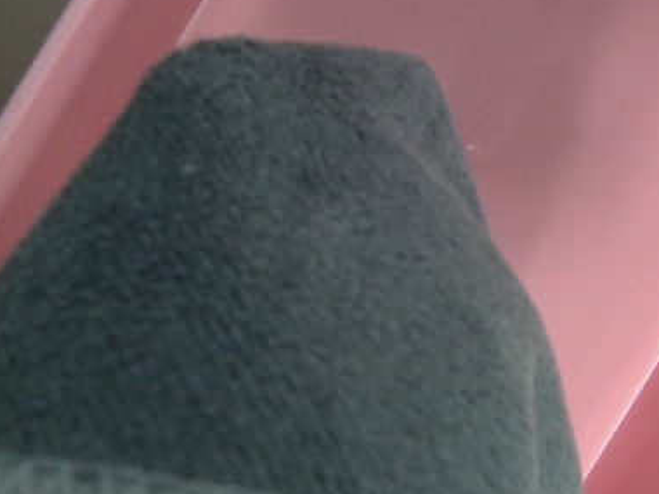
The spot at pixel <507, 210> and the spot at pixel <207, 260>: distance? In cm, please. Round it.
About 23 centimeters.

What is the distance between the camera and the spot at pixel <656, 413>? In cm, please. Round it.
About 31 centimeters.

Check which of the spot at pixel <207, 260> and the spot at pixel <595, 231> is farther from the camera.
The spot at pixel <595, 231>.

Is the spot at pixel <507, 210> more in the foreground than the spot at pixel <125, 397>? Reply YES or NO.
NO.

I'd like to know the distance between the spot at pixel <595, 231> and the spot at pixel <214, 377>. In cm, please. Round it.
About 25 centimeters.

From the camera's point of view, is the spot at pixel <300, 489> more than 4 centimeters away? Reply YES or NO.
YES.

